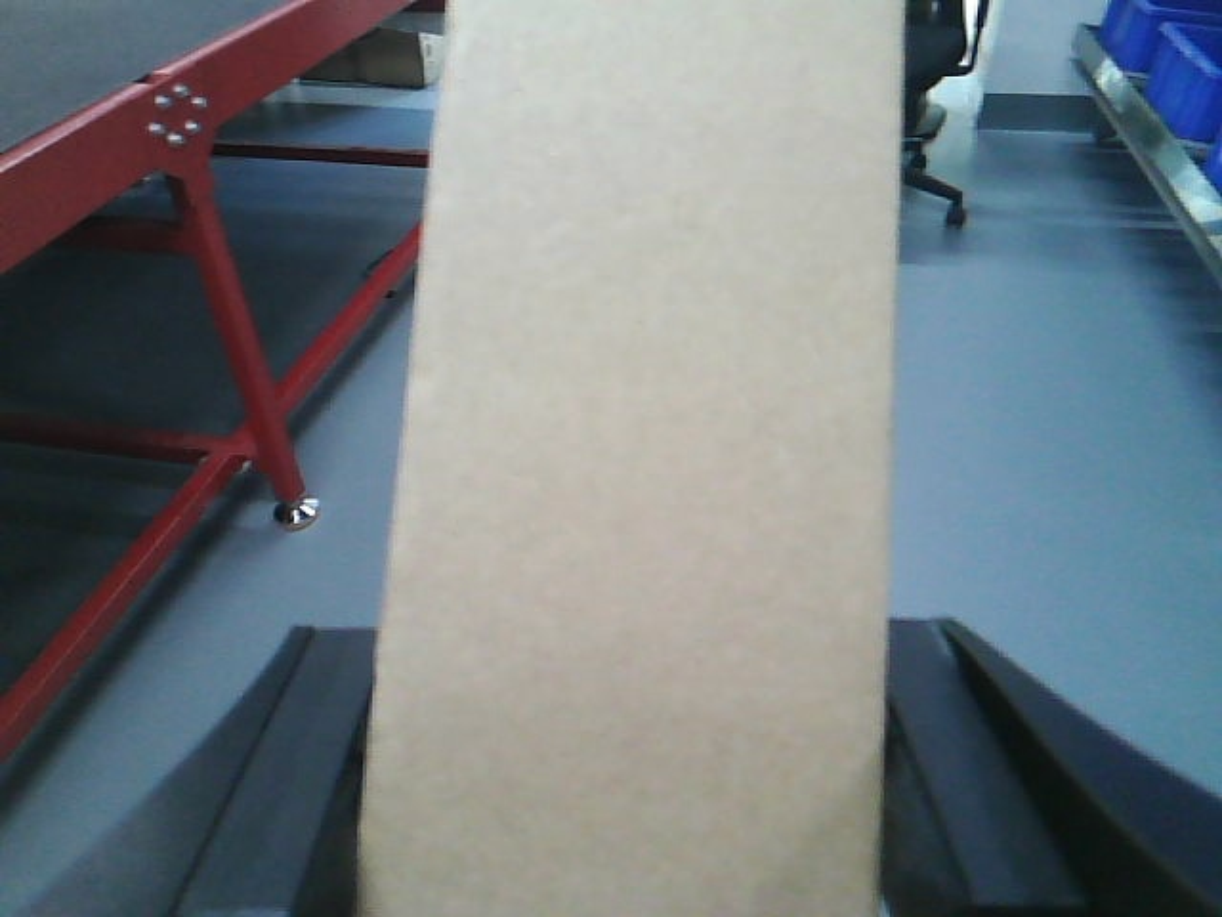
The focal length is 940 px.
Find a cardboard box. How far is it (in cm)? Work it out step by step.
Pixel: (640, 440)
Endpoints: (401, 451), (890, 465)
Size in the image = √((890 - 401)² + (465 - 451)²) = 489 px
Physical size ≈ 4.6 cm
Distance = focal length · physical size / size in the image = 940 · 4.6 / 489 = 8.8 cm
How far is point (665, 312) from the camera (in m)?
0.091
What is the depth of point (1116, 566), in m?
1.522
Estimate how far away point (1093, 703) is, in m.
1.315
